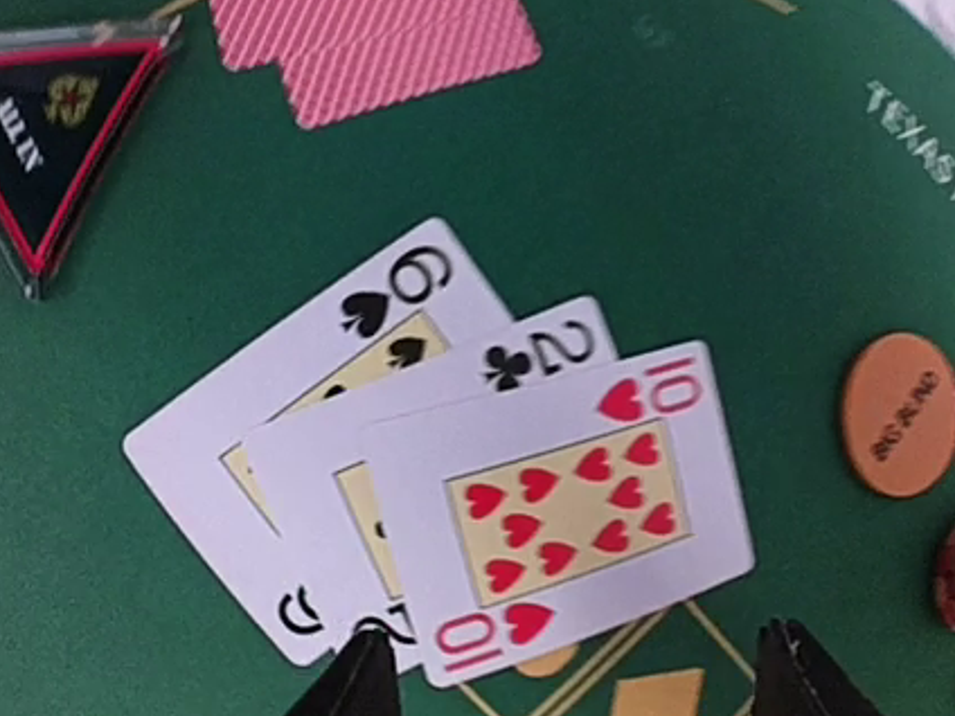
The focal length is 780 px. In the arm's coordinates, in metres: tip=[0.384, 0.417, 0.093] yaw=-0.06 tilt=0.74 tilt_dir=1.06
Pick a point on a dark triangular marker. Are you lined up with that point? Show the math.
Dark triangular marker: at (37, 106)
Where the gripper would land, going straight down: (450, 572)
Offset right in the picture ≈ -0.100 m
Offset up in the picture ≈ 0.099 m
Picture right, in the arm's axes = (cos(yaw), sin(yaw)) = (cos(-0.06), sin(-0.06)) = (0.998, -0.060)
Picture up, in the arm's axes = (-sin(yaw), cos(yaw)) = (0.060, 0.998)
Move = offset right × picture right + offset up × picture up = -0.100 × (0.998, -0.060) + 0.099 × (0.060, 0.998) = (-0.094, 0.105) m
Goal = tip + move = (0.384, 0.417) + (-0.094, 0.105) = (0.290, 0.522) m
Length of the move = √((-0.094)² + 0.105²) = 0.141 m
Lined up (within 0.02 m)? 0.141 ≥ 0.02, so no
